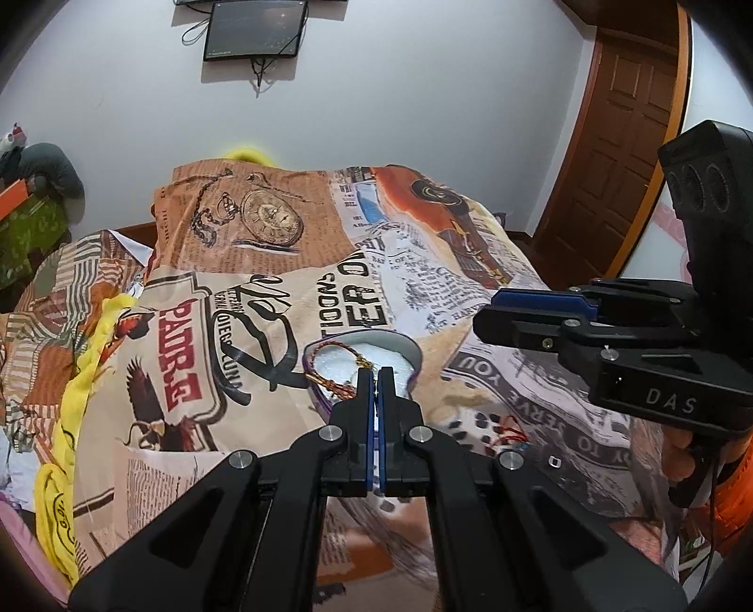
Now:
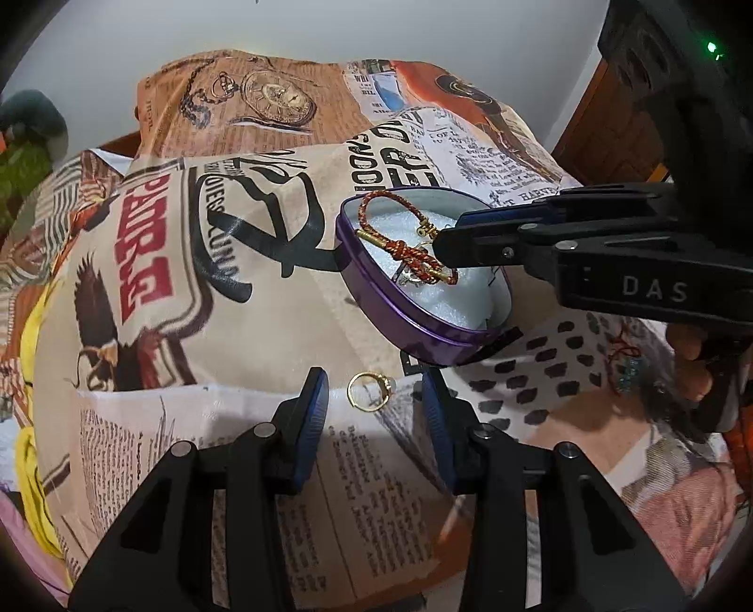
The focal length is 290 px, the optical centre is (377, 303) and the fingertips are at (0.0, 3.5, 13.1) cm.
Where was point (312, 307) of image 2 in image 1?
[287, 410]
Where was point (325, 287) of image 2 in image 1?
[297, 399]
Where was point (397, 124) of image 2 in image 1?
[360, 257]
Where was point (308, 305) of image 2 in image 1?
[285, 409]
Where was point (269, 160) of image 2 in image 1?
[263, 291]
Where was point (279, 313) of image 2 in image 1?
[267, 413]
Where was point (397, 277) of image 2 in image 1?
[331, 399]
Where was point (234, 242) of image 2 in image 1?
[239, 366]
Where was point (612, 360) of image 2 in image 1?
[495, 446]
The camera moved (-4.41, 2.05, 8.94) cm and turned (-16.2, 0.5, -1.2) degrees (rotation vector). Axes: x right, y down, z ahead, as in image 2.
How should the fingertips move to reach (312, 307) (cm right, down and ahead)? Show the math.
Same point in image 1: (287, 410)
Lens distortion: too large to triangulate
Depth by eye ≈ 14.5 cm
Right of the camera = (x - centre x) · depth / focal length = (312 - 377) · 14.5 / 290 = -3.2 cm
Down from the camera = (y - centre y) · depth / focal length = (307 - 303) · 14.5 / 290 = 0.2 cm
Offset = (right, down, depth) - fingertips = (-3.2, 0.2, 14.5) - (0.0, 3.5, 13.1) = (-3.2, -3.3, 1.4) cm
Between the fingers? no
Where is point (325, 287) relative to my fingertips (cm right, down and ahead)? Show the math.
Same point in image 1: (297, 399)
Lens distortion: too large to triangulate
Depth by eye ≈ 15.3 cm
Right of the camera = (x - centre x) · depth / focal length = (325 - 377) · 15.3 / 290 = -2.7 cm
Down from the camera = (y - centre y) · depth / focal length = (287 - 303) · 15.3 / 290 = -0.8 cm
Offset = (right, down, depth) - fingertips = (-2.7, -0.8, 15.3) - (0.0, 3.5, 13.1) = (-2.7, -4.3, 2.2) cm
Between the fingers? no
